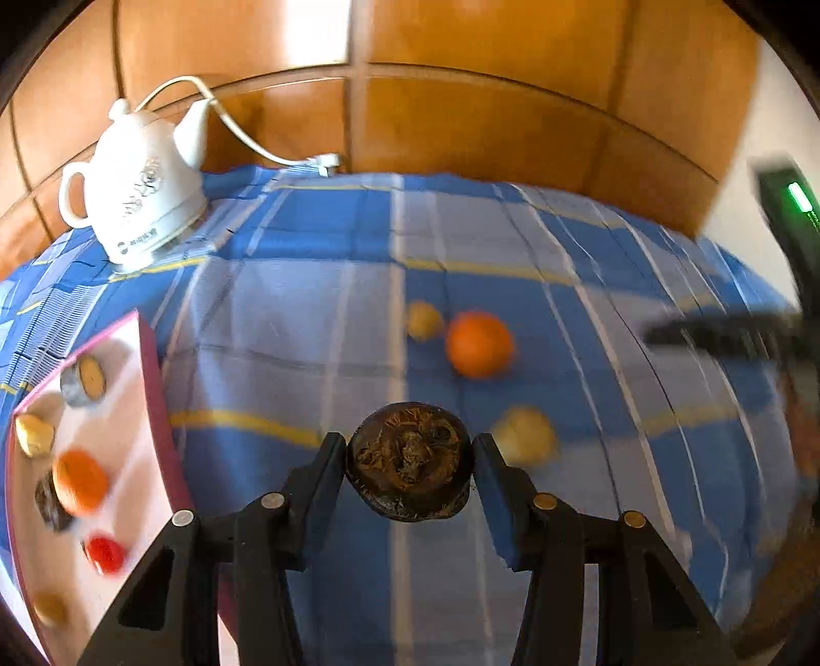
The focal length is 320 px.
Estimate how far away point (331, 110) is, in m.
0.32
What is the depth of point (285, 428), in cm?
15.7
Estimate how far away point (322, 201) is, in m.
0.32
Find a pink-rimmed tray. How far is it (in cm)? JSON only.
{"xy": [149, 390], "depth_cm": 13.8}
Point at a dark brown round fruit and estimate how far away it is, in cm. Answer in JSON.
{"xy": [409, 469], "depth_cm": 10.1}
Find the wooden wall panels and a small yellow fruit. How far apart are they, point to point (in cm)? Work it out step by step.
Wooden wall panels: at (487, 118), depth ≈ 34.1 cm
Small yellow fruit: at (424, 320), depth ≈ 19.9 cm
Offset across the image ≈ 33.2 cm
Depth offset = 34.1 - 19.9 = 14.2 cm
Distance = √(offset across the image² + depth offset²) = √(33.2² + 14.2²) = 36.1 cm
